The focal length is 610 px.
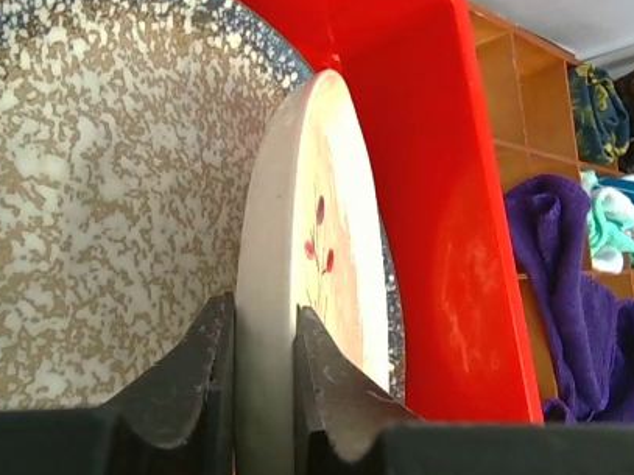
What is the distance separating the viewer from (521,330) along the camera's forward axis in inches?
12.10

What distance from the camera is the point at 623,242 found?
0.48m

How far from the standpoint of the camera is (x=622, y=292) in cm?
50.5

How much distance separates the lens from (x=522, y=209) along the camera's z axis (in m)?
0.39

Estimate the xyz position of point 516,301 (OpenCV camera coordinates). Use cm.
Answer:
(9.9, 3.2, 30.9)

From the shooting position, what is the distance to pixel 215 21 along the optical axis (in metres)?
0.24

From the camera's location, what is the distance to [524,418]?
0.30m

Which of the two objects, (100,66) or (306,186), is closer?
(306,186)

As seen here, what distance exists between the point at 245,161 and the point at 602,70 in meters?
0.38

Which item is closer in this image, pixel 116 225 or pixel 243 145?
pixel 116 225

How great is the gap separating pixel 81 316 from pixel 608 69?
2.077 ft

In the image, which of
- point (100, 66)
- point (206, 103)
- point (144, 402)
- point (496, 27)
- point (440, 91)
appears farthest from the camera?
point (496, 27)

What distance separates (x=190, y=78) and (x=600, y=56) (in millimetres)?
552

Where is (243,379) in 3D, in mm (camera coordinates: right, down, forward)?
(-14, 27, 117)

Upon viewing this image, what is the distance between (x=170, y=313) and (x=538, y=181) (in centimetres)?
27.8

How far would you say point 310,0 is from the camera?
27.1 cm

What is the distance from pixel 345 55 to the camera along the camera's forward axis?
34.0cm

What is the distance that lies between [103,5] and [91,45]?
14 millimetres

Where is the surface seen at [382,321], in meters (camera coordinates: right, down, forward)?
(0.029, 0.038, 0.278)

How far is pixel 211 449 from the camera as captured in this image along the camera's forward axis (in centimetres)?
7.3

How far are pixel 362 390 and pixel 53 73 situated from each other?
139 millimetres

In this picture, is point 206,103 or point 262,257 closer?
point 262,257

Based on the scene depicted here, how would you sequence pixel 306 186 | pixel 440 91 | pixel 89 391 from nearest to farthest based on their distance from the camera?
pixel 306 186
pixel 89 391
pixel 440 91
